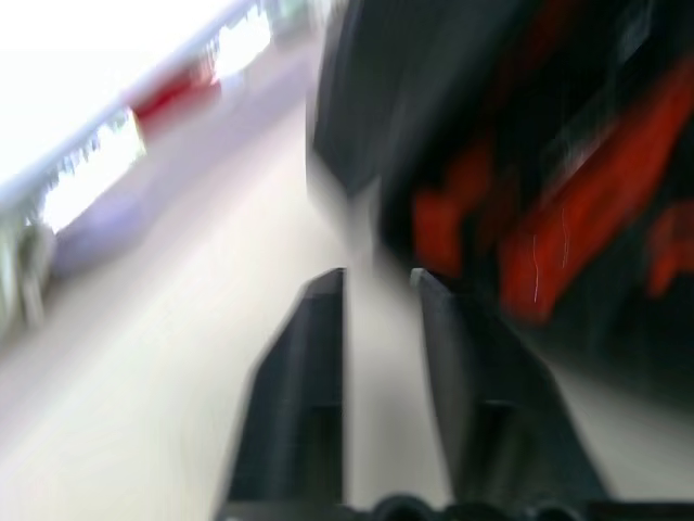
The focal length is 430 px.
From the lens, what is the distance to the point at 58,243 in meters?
0.329

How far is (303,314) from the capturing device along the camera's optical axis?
0.077 m

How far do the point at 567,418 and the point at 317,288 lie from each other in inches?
1.93

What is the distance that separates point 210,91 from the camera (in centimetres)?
49.7

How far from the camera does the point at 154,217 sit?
324 millimetres

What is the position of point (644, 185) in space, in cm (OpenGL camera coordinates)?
(8.8, 2.3, -12.5)

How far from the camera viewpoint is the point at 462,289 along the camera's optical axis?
0.279 ft

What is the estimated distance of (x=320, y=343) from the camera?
70mm

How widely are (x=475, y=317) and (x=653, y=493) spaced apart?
0.045 meters

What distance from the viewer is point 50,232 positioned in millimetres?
316

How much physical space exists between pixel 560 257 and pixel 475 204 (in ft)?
0.094

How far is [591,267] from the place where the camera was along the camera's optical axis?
0.397 feet

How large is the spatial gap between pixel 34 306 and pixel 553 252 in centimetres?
33.9

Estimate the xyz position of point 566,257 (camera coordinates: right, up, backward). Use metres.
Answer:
(0.062, 0.001, -0.120)

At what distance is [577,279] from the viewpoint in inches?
4.70

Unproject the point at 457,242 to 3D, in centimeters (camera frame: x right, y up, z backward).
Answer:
(3.3, 0.6, -12.9)
